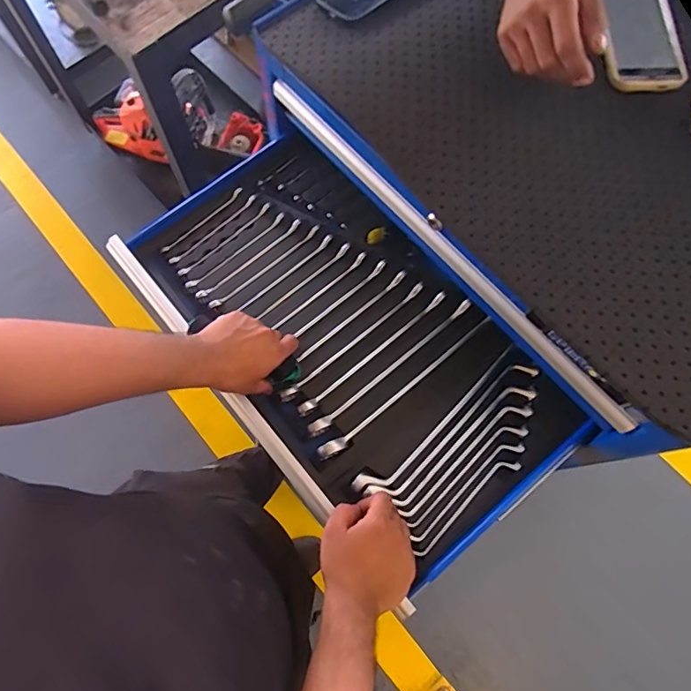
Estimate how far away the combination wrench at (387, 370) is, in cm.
64.5
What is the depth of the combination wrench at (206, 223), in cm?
71.4
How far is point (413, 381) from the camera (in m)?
0.62
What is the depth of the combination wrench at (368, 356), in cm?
64.7
